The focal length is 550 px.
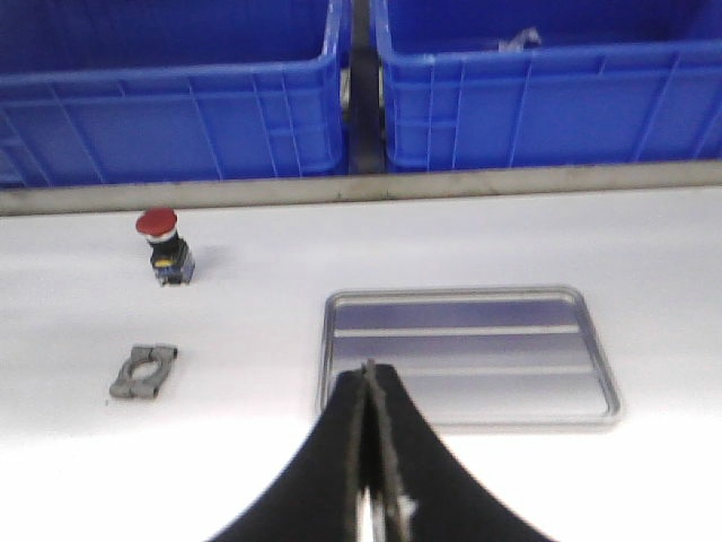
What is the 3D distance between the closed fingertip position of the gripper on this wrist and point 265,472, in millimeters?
330

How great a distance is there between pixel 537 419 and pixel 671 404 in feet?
0.345

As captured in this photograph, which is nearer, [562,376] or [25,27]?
[562,376]

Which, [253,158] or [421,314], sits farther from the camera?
[253,158]

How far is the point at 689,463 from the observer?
0.397 meters

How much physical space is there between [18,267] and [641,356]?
2.037 feet

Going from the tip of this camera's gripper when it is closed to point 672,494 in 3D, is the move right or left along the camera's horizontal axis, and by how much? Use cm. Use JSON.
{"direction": "right", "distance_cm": 21.2}

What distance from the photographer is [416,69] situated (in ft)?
1.742

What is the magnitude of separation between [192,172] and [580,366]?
45.7cm

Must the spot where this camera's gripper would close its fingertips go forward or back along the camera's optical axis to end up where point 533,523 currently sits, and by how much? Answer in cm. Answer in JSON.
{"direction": "forward", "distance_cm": 25.8}

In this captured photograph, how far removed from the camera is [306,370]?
477 millimetres

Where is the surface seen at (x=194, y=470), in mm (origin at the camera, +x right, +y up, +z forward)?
(-122, -158, 418)

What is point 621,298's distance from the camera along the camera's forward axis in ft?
1.686

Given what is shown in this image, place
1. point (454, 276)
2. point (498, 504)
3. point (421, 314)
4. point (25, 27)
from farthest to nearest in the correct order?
1. point (25, 27)
2. point (454, 276)
3. point (421, 314)
4. point (498, 504)

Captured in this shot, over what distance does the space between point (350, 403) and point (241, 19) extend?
0.808 meters

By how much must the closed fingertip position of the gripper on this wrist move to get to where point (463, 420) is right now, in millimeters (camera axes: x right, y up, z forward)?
(78, -93, 313)

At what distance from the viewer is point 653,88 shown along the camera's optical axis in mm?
545

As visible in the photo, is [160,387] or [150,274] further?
[150,274]

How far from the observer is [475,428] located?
1.396 feet

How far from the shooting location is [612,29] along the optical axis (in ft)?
2.601

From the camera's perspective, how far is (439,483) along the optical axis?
0.073 meters

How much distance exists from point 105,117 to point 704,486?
61.8 cm

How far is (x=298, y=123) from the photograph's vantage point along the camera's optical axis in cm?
58.4

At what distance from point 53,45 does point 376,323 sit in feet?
2.045

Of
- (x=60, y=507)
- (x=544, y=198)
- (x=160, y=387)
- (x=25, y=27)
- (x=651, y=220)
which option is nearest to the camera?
(x=60, y=507)

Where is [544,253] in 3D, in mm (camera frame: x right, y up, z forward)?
(189, 5, 565)

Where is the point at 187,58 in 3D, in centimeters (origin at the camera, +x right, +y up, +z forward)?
(-25.4, 29.9, 83.9)
